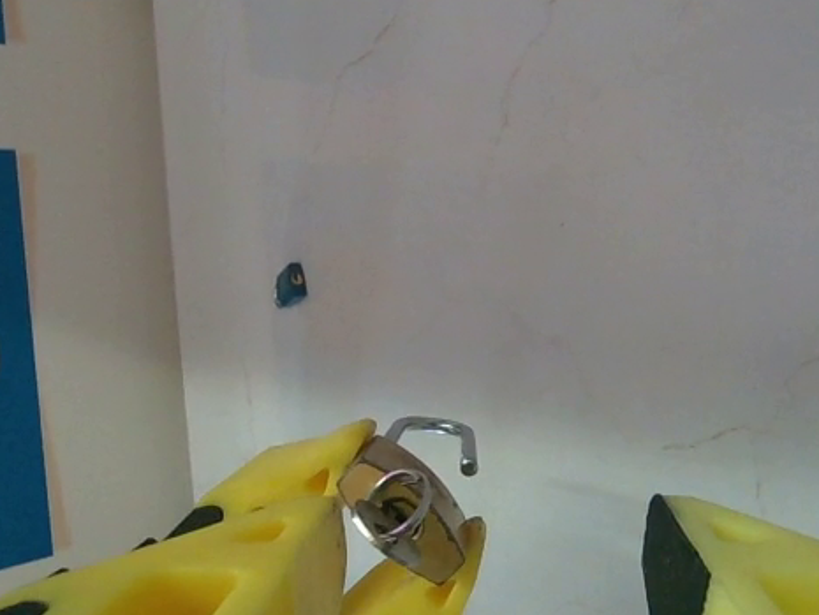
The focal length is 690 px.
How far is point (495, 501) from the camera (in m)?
0.323
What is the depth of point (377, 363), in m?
0.401
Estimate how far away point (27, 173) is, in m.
0.701
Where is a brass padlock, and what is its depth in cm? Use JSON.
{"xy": [404, 508], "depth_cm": 13.7}
